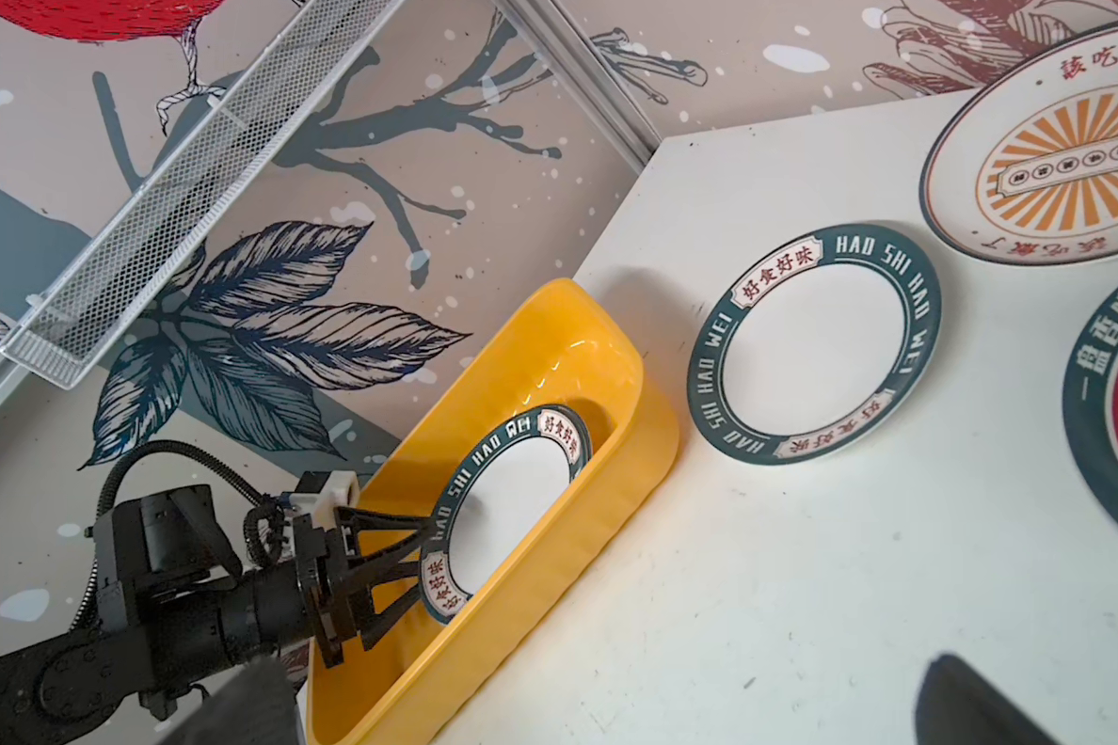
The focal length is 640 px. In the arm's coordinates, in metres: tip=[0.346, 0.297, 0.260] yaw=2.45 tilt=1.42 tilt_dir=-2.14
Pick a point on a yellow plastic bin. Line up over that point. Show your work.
Yellow plastic bin: pixel (586, 474)
Spot straight below the gripper: below the image
Error right in the image: about -0.149 m
Error up in the image: about 0.226 m
Image right, in the arm's axes = (cos(yaw), sin(yaw)) = (cos(2.45), sin(2.45)) = (-0.770, 0.638)
Image up, in the arm's axes = (-sin(yaw), cos(yaw)) = (-0.638, -0.770)
Move = error right * image right + error up * image up = -0.149 * (-0.770, 0.638) + 0.226 * (-0.638, -0.770) = (-0.029, -0.269) m
Target = tip + move = (0.346, 0.297) + (-0.029, -0.269) = (0.317, 0.028) m
Length of the move = sqrt((-0.029)^2 + (-0.269)^2) = 0.271 m
Lined up before moving (within 0.02 m)? 0.271 >= 0.02, so no
